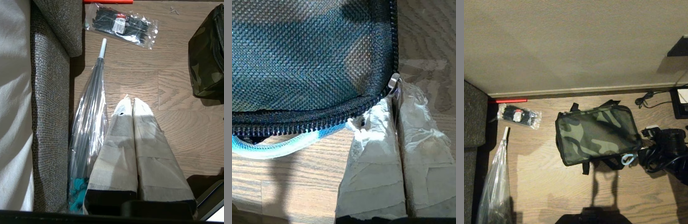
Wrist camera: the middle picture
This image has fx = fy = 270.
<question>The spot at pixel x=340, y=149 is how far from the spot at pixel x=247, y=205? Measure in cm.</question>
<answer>It comes to 16.4 centimeters.</answer>
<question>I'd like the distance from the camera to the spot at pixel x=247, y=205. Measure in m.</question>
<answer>The camera is 0.385 meters from the spot at pixel x=247, y=205.</answer>
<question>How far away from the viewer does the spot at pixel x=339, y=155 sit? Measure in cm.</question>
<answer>Depth: 33.1 centimeters.</answer>
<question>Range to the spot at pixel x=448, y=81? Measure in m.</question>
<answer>Its depth is about 0.276 meters.</answer>
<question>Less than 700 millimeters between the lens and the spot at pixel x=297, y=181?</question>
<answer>Yep.</answer>
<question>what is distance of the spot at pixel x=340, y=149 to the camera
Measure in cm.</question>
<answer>32.7 centimeters, roughly.</answer>
